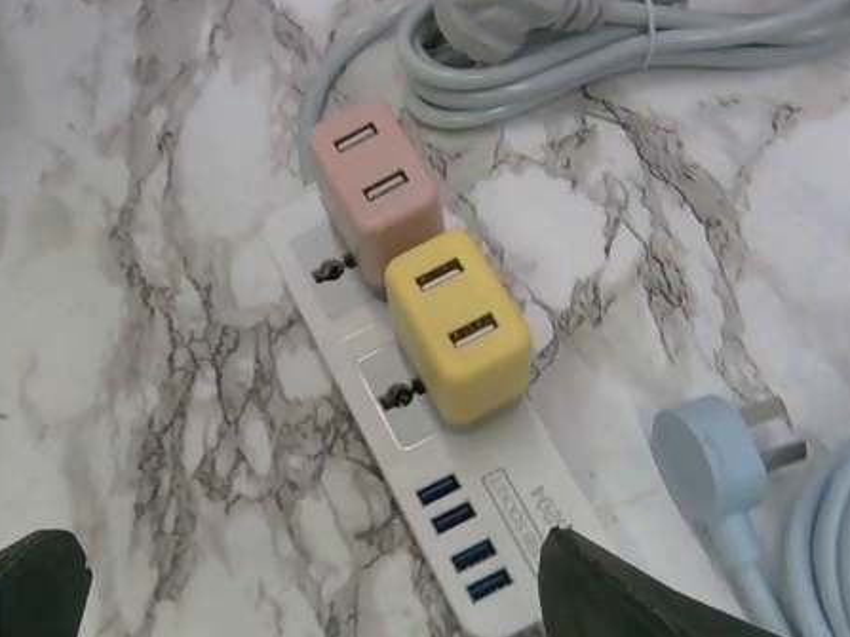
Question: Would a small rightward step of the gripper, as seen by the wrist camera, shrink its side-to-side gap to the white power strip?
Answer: yes

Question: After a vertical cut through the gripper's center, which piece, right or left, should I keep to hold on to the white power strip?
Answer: right

